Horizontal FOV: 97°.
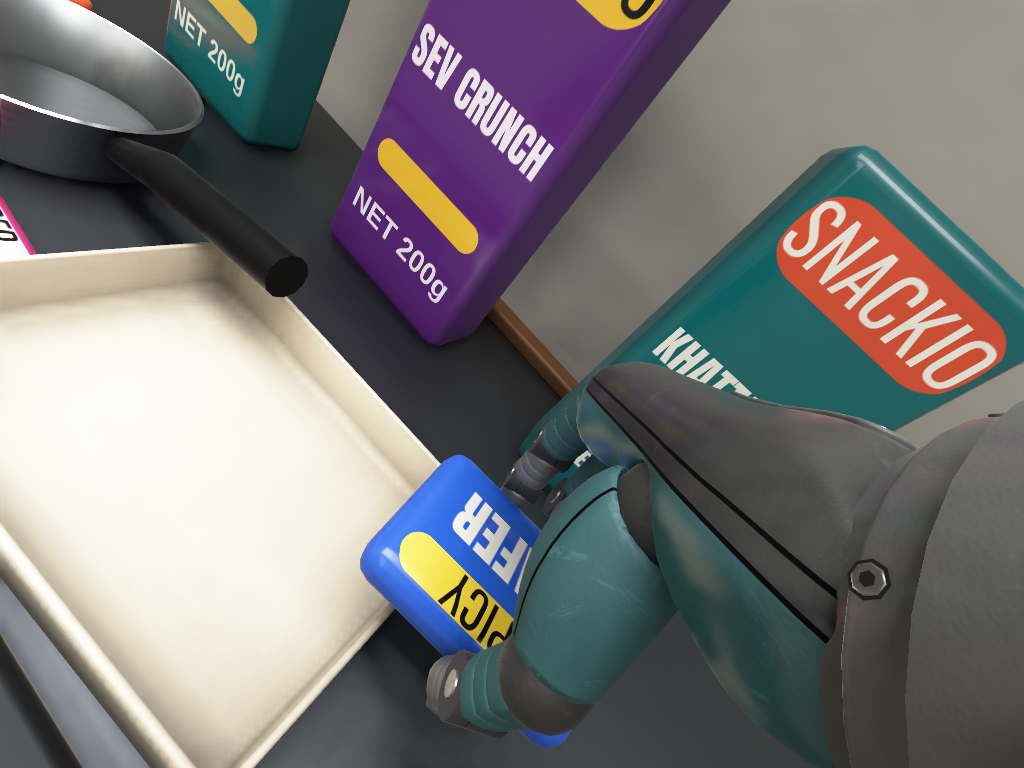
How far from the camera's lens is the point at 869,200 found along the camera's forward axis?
188 millimetres

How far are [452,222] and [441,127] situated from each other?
0.055m

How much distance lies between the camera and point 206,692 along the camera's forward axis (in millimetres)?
153

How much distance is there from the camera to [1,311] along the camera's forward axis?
185 millimetres

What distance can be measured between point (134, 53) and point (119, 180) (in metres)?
0.106

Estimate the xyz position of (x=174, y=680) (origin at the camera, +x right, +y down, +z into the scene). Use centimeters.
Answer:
(-11.1, 9.8, 15.0)

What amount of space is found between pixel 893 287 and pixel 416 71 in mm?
278

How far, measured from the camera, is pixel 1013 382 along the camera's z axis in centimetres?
33.8

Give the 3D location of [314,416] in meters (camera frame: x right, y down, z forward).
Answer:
(-0.106, 0.017, 0.245)

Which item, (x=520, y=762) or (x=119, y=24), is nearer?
(x=520, y=762)

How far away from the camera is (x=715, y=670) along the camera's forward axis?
2.61 inches

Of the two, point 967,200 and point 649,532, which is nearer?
point 649,532

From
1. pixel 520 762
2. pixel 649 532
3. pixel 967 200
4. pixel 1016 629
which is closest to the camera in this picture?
pixel 1016 629

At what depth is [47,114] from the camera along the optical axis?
0.704 feet

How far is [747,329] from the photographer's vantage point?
22.5cm

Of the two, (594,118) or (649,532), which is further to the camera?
(594,118)

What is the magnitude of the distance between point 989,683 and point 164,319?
0.292 meters

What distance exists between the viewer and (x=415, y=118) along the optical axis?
0.285 m

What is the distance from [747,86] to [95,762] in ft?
1.712

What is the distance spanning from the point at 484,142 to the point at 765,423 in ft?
0.825

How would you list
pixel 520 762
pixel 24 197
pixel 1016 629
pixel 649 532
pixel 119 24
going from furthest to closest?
1. pixel 119 24
2. pixel 24 197
3. pixel 520 762
4. pixel 649 532
5. pixel 1016 629

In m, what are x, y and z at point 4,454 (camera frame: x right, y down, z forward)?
(-0.179, 0.025, 0.161)

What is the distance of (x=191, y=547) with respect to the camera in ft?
0.577
